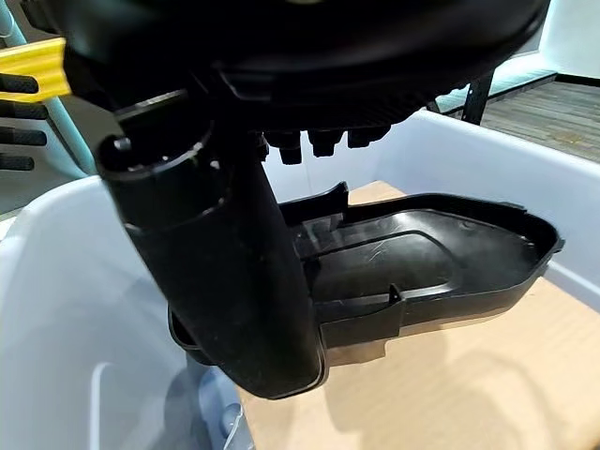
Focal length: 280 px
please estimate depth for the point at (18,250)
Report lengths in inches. Approx. 9.1 inches
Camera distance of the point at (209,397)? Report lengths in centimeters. Approx. 39.4 centimeters
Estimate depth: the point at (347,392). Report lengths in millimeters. Approx. 177 millimeters
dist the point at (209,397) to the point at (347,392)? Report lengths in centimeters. Approx. 29.8 centimeters
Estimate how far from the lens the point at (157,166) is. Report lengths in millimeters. Approx. 49 millimeters
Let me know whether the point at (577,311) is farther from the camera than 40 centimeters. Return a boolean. False
